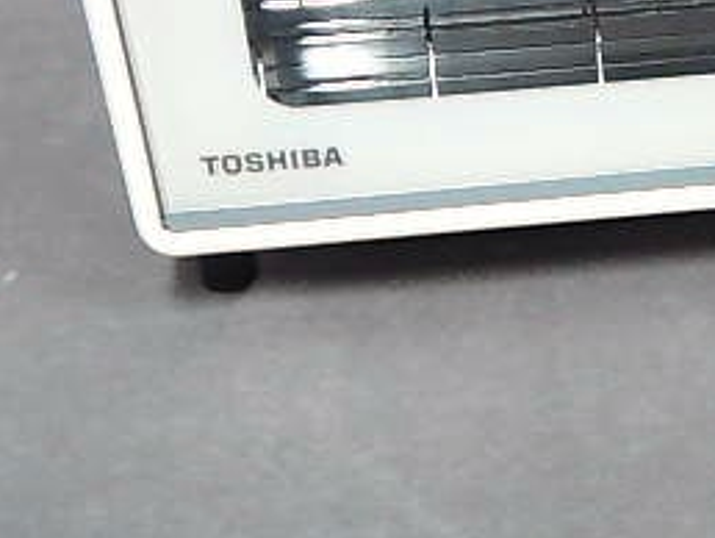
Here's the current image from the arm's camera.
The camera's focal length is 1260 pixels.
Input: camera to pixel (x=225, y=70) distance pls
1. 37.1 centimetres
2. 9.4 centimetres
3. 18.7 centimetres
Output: 1
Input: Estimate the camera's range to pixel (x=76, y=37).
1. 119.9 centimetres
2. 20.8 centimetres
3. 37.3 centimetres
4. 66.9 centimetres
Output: 4
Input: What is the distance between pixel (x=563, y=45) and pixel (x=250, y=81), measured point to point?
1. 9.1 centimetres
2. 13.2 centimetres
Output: 1
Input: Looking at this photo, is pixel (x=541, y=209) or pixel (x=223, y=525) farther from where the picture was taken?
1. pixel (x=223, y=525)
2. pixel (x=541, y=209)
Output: 2
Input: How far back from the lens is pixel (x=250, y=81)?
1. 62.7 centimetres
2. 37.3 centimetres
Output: 2
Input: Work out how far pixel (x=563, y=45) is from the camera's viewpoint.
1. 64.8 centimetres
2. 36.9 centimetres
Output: 2
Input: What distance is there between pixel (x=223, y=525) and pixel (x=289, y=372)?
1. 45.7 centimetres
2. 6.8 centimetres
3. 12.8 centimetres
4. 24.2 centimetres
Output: 2
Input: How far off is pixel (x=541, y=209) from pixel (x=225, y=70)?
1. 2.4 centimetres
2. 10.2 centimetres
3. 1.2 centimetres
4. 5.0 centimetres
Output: 2
